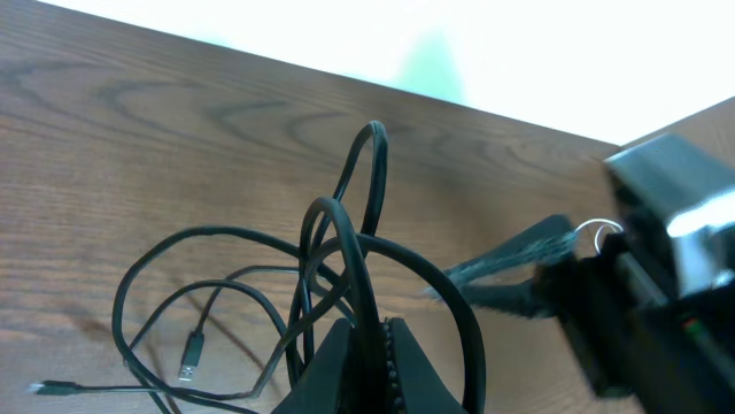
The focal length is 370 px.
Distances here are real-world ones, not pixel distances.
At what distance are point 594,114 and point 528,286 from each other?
67.0 centimetres

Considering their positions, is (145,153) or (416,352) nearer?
(416,352)

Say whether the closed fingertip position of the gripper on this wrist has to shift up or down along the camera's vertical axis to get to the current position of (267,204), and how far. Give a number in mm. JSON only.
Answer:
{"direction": "up", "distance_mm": 38}

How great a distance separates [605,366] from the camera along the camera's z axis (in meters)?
0.174

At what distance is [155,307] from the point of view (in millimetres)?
372

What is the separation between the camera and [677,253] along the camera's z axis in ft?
0.401

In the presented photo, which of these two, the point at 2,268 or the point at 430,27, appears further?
the point at 430,27

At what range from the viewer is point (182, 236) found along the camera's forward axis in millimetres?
402

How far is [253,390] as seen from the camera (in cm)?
38.5

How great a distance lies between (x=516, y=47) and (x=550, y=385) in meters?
0.513

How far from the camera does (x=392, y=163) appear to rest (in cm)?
55.8

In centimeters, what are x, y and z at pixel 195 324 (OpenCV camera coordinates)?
(-18.0, 12.1, 38.3)

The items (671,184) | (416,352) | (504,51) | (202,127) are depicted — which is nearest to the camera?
(416,352)

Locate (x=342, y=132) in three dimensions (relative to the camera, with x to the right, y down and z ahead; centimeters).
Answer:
(-3.9, -10.7, 53.5)

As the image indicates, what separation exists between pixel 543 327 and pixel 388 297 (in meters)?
0.290

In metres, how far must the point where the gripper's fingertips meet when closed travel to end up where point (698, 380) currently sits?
0.124

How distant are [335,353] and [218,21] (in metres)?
0.484

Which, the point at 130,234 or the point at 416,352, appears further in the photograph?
the point at 130,234

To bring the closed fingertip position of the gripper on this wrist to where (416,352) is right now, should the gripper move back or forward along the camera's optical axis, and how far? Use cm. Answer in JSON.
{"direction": "back", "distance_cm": 2.1}

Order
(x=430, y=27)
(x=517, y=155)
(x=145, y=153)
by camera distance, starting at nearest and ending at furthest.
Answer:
1. (x=145, y=153)
2. (x=430, y=27)
3. (x=517, y=155)

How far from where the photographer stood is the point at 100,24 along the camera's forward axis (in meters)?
0.425

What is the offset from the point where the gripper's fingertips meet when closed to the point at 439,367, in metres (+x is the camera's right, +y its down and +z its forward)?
(0.093, 0.179, 0.402)

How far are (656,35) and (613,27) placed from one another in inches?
3.14

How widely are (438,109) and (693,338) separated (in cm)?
54.3

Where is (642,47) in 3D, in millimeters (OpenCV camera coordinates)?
(408, -239, 553)

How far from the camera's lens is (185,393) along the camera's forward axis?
36.2 cm

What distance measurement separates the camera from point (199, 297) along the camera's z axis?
392 millimetres
